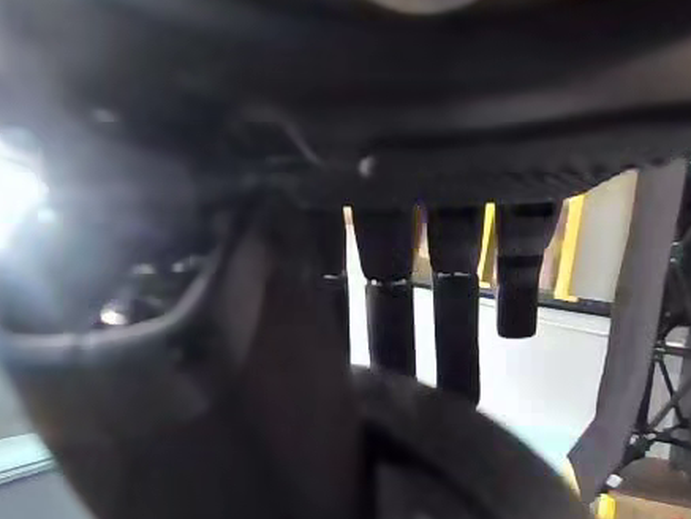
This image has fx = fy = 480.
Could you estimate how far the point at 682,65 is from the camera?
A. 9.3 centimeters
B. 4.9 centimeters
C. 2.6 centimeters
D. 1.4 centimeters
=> B
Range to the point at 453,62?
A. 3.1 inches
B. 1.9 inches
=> B
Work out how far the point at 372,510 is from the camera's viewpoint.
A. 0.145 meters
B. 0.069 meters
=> B
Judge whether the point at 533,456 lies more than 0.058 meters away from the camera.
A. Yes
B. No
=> A
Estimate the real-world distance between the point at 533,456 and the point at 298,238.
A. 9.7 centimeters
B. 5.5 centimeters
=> B
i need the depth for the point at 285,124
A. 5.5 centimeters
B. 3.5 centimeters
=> A
